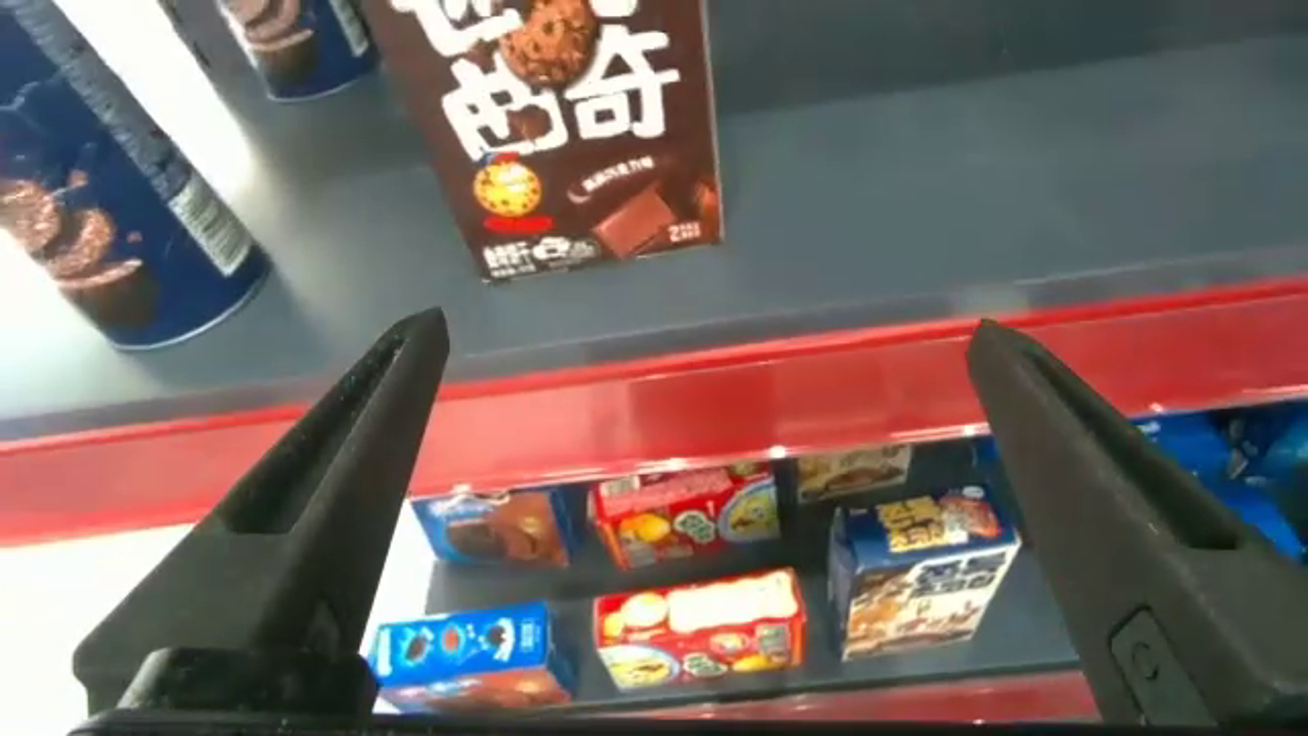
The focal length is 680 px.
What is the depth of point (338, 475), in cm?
8.6
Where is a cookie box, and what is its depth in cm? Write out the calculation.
Pixel: (706, 630)
Endpoints: (598, 646), (804, 615)
Size in the image = √((804 - 598)² + (646 - 615)²) = 208 px
Physical size ≈ 15.1 cm
Depth = focal length · physical size / size in the image = 680 · 15.1 / 208 = 49.4 cm
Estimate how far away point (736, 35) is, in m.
0.37
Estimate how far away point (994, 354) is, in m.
0.11
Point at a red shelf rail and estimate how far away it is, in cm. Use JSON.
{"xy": [1192, 350], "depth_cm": 21.9}
